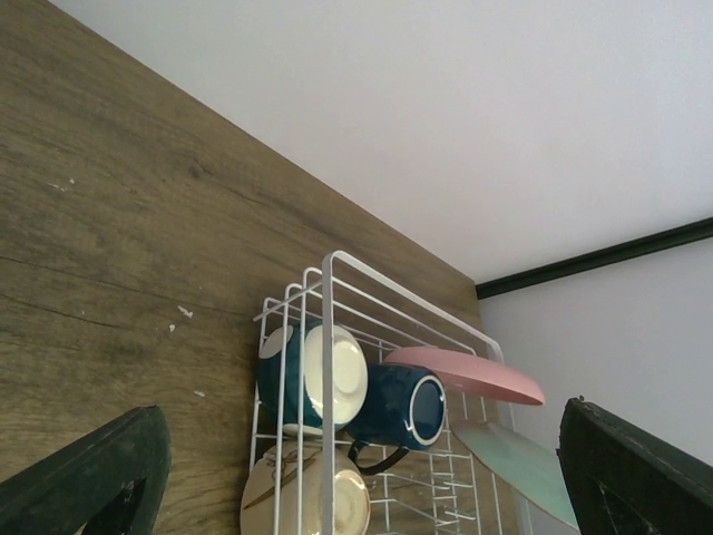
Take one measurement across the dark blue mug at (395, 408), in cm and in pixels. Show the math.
Physical span ≈ 9.8 cm
Opposite edges: (395, 365), (395, 463)
Span in the image = 463 - 365 = 98 px
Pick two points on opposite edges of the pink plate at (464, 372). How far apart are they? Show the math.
Physical span ≈ 17.6 cm
Opposite edges: (387, 355), (541, 389)
Span in the image = √((541 - 387)² + (389 - 355)²) = 158 px
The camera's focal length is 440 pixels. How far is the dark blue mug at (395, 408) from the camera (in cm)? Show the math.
Depth = focal length · physical span / span in the image = 440 · 9.8 / 98 = 44.0 cm
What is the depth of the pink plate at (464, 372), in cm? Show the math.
Depth = focal length · physical span / span in the image = 440 · 17.6 / 158 = 49.0 cm
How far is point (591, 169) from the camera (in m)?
0.637
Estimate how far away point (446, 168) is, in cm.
61.4
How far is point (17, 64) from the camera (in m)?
0.324
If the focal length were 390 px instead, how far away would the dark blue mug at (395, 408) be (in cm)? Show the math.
Depth = focal length · physical span / span in the image = 390 · 9.8 / 98 = 39.0 cm
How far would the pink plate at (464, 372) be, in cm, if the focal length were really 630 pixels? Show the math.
Depth = focal length · physical span / span in the image = 630 · 17.6 / 158 = 70.2 cm
